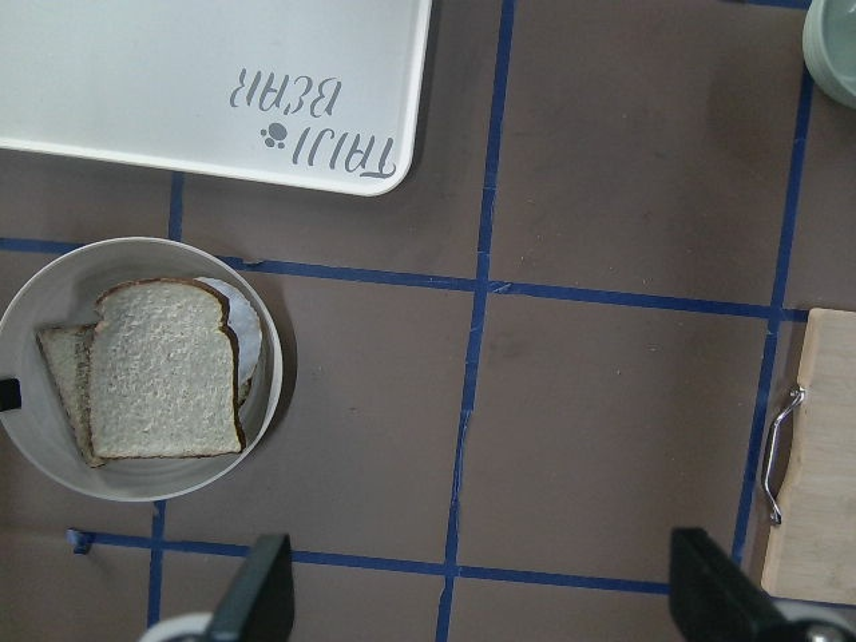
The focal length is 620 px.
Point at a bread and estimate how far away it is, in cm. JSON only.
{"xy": [165, 347], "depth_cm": 46.7}
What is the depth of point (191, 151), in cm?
47.7
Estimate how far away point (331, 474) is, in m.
0.503
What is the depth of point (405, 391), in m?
0.496
